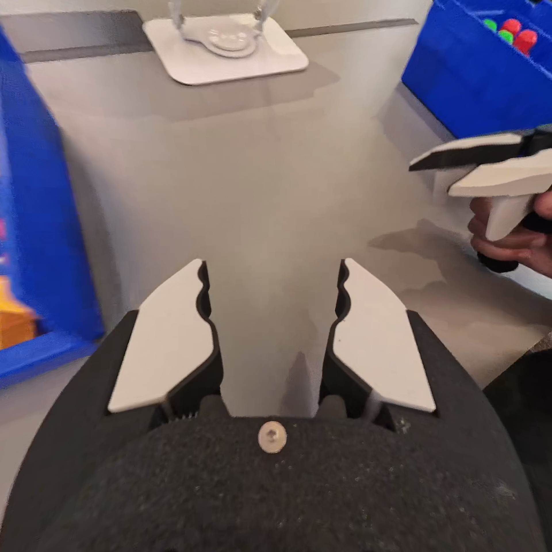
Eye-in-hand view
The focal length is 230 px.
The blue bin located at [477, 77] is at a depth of 0.308 meters.
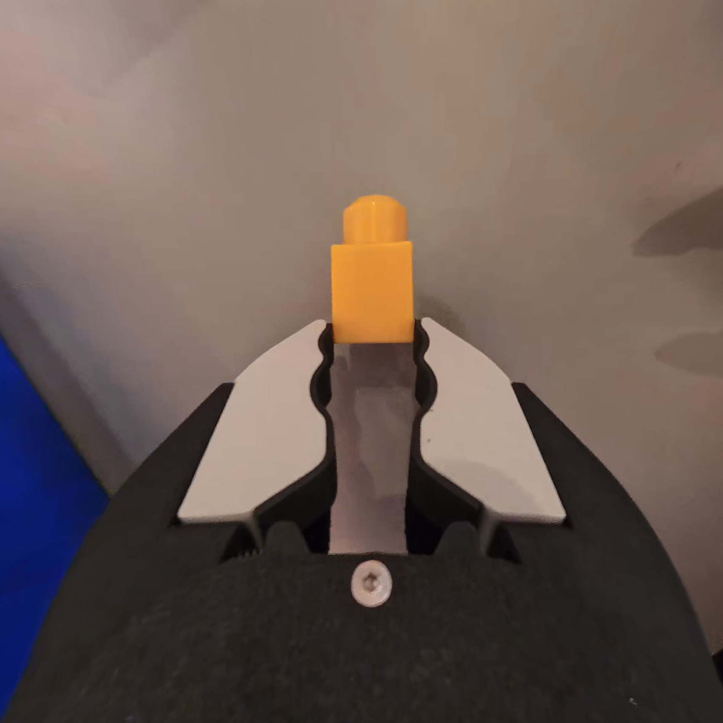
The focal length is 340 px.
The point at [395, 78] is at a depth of 0.170 meters.
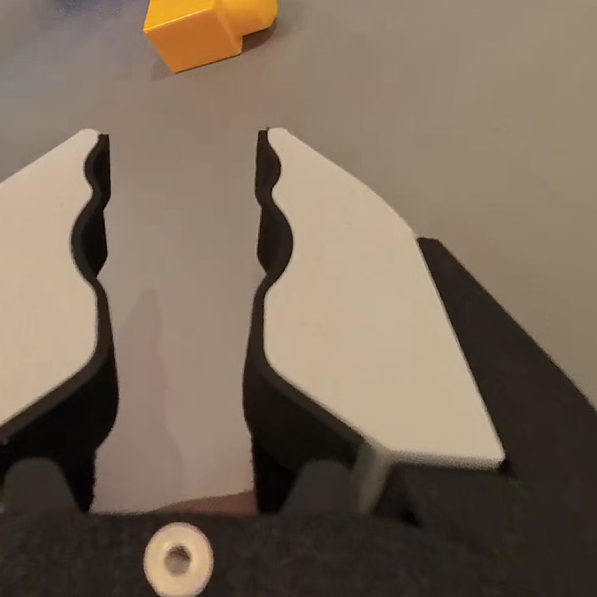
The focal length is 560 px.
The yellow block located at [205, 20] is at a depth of 0.227 meters.
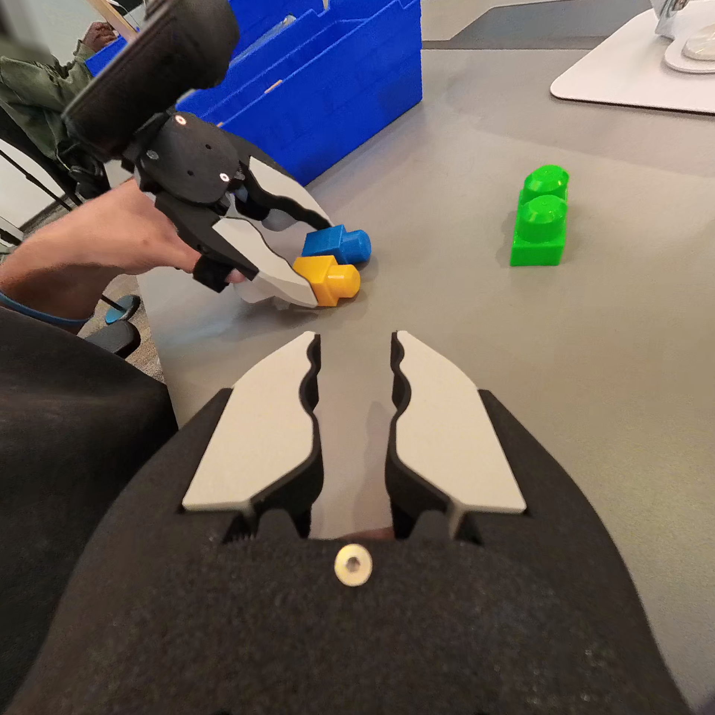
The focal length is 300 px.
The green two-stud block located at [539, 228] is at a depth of 0.197 meters.
